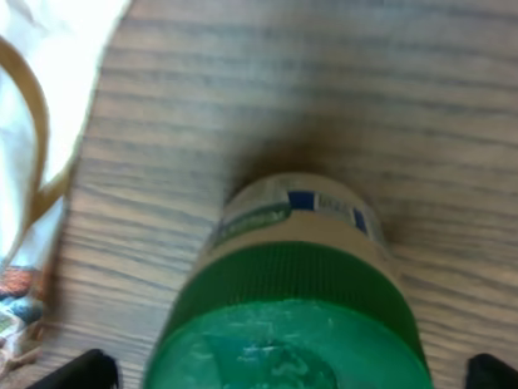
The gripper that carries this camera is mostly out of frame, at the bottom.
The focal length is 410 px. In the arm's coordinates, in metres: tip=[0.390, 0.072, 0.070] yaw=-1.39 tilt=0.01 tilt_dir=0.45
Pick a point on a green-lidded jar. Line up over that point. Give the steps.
Green-lidded jar: pixel (287, 370)
Going straight down, the gripper lands at: (299, 373)
Gap right in the picture ≈ -0.003 m
Gap up in the picture ≈ 0.012 m
Picture right, in the arm's axes = (cos(yaw), sin(yaw)) = (cos(-1.39), sin(-1.39)) = (0.180, -0.984)
Picture up, in the arm's axes = (-sin(yaw), cos(yaw)) = (0.984, 0.180)
Move = gap right × picture right + gap up × picture up = -0.003 × (0.180, -0.984) + 0.012 × (0.984, 0.180) = (0.011, 0.005) m
New position = tip + move = (0.390, 0.072) + (0.011, 0.005) = (0.401, 0.077) m
Length of the move = √(0.011² + 0.005²) = 0.012 m
Lined up before moving (within 0.02 m)? 0.012 < 0.02, so yes
